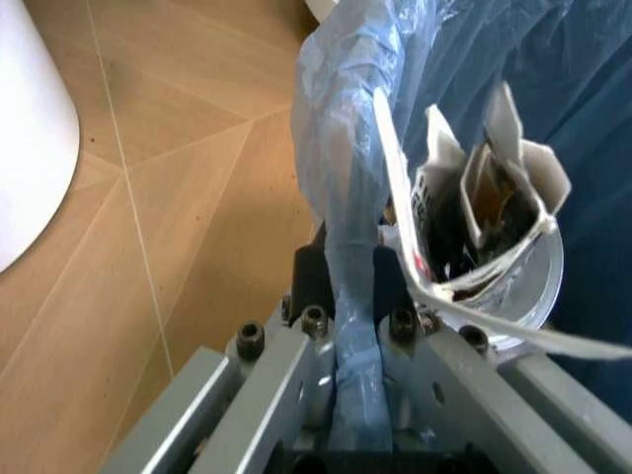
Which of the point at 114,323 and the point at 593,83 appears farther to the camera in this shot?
the point at 114,323

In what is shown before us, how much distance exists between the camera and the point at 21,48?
0.352 meters

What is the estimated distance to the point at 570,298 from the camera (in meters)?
0.210

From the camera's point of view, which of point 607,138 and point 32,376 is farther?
point 32,376

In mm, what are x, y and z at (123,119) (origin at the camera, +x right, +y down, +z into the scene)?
(-298, -139, 502)

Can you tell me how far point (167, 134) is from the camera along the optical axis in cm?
50.2

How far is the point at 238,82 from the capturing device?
559 millimetres

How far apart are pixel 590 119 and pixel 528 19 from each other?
5.7 centimetres

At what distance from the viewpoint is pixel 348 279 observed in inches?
3.91

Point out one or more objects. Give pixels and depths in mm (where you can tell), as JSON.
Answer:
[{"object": "torn wrapper", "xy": [483, 217]}, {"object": "blue bag", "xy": [345, 296], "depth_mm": 98}]

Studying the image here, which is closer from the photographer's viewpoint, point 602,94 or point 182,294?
point 602,94

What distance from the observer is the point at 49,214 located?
1.367 ft

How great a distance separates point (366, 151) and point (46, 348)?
0.447m

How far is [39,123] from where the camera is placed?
379 millimetres

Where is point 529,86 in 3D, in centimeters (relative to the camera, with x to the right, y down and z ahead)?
(12.1, -6.3, 17.6)

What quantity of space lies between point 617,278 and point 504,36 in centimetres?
12.6

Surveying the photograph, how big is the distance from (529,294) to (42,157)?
51.2 cm

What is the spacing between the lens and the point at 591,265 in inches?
7.74
